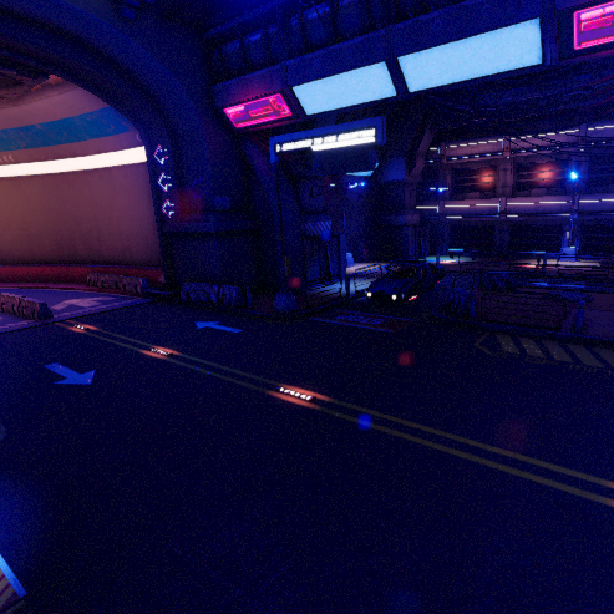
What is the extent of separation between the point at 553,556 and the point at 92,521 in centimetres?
669

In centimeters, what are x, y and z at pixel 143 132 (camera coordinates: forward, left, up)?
(2282, 875, 946)

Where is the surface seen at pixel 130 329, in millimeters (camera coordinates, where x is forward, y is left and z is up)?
(17440, 7311, -966)

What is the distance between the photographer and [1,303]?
22.8 metres

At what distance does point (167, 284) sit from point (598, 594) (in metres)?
24.2

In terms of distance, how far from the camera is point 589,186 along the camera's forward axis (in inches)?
1065

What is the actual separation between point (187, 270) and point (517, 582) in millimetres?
21259

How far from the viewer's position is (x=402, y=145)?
31.0 m

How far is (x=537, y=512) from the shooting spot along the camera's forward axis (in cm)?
561

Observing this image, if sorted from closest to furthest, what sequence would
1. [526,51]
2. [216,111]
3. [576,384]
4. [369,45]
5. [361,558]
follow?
[361,558], [576,384], [526,51], [369,45], [216,111]

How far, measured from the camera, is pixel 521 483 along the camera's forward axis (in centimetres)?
623

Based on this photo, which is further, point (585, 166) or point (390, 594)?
point (585, 166)

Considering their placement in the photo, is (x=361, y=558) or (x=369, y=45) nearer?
(x=361, y=558)

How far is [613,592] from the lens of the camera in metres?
4.32

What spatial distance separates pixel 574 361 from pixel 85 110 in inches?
1069

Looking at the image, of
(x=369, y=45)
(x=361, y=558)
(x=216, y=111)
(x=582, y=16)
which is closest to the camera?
(x=361, y=558)

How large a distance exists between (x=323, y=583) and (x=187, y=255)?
65.7 ft

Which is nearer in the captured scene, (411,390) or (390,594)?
(390,594)

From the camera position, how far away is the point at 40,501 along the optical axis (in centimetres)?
701

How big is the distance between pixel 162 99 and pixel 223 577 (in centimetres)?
2124

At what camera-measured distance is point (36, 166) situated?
1197 inches

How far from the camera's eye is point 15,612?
5027mm

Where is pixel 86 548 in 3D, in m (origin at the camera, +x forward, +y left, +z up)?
(5.88, 3.09, -3.43)
